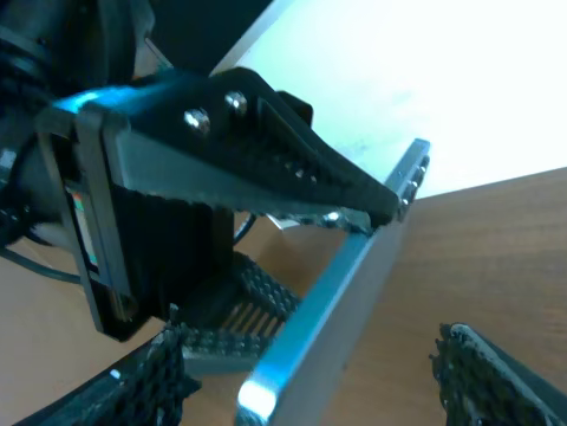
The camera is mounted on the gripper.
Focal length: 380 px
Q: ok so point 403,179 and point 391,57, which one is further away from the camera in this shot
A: point 391,57
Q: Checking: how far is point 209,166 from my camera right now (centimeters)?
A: 10.2
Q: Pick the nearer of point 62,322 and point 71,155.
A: point 71,155
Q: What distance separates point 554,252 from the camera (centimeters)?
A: 36.9
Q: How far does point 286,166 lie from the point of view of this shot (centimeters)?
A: 11.6
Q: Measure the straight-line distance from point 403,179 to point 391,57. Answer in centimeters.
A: 42.0
